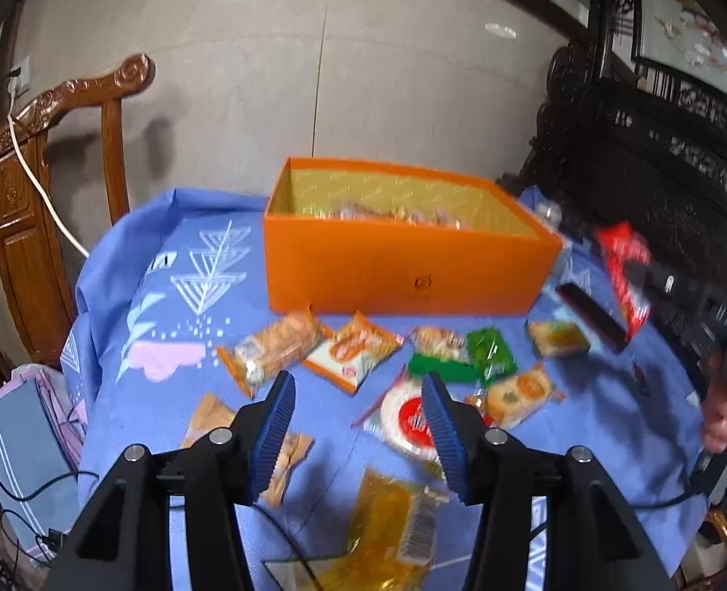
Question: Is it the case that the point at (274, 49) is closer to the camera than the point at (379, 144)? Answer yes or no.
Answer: yes

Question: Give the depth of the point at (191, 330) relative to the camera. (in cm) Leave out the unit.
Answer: 28.5

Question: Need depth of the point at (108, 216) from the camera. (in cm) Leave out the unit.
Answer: 44.5

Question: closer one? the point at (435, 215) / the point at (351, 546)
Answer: point at (351, 546)

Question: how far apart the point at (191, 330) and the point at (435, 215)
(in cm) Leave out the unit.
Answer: 41.0

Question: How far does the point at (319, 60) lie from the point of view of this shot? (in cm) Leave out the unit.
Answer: 40.2

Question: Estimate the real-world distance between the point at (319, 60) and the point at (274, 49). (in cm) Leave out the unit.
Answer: 8.2

